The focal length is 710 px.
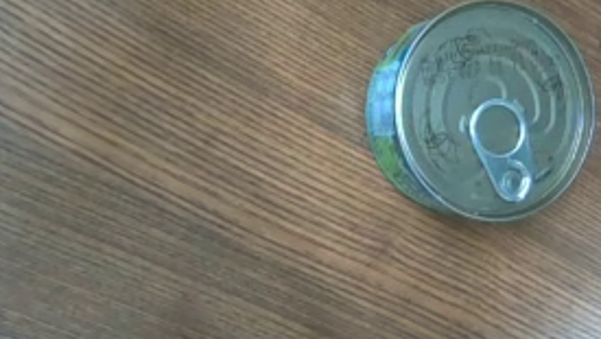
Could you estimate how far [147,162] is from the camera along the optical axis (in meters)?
0.245

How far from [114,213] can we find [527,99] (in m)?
0.147

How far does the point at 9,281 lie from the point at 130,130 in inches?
2.48

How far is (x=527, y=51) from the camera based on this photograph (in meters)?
0.244

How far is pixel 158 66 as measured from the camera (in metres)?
0.245

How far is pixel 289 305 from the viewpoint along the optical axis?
0.258 m

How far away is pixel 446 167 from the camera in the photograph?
23.8 cm

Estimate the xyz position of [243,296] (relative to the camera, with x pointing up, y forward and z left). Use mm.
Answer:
(-45, 254, 20)

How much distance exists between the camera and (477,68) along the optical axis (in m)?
0.240

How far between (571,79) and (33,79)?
0.605ft

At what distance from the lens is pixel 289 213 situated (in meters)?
0.257

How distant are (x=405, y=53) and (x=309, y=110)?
4.3 cm

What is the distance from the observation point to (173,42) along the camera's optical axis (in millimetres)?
246

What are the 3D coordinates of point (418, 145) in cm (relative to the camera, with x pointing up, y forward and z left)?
(0.8, 23.6, -3.9)

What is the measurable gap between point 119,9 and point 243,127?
5.9 cm

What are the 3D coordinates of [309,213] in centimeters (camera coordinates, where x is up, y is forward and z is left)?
(-1.6, 25.9, -0.3)

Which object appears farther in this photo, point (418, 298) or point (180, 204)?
point (418, 298)

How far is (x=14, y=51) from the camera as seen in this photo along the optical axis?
0.765ft

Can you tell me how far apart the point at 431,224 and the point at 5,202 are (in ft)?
0.498

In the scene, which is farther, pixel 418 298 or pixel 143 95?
pixel 418 298

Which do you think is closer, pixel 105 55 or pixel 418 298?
pixel 105 55
